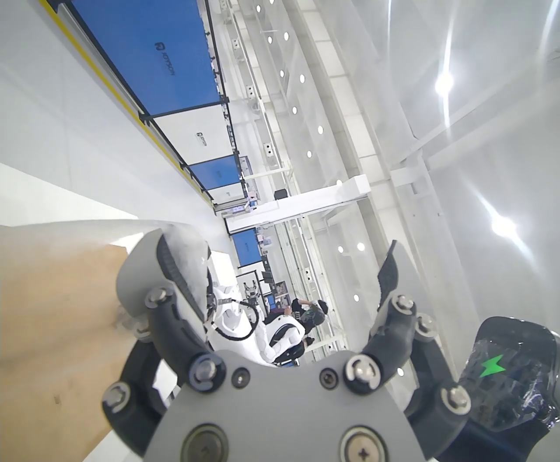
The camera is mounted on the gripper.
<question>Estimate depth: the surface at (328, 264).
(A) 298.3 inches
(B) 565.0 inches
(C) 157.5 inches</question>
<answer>A</answer>
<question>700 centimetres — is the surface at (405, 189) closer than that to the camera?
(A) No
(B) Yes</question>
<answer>B</answer>
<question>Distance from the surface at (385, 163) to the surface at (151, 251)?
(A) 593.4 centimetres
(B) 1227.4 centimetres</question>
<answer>A</answer>
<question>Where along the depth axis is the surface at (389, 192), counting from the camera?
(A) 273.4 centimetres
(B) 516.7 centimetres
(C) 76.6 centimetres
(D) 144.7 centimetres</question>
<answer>B</answer>
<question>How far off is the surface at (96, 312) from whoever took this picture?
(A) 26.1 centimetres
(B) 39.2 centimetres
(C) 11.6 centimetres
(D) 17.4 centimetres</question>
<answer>A</answer>
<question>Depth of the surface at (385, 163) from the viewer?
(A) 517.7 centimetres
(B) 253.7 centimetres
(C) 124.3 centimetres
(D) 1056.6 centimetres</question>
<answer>A</answer>
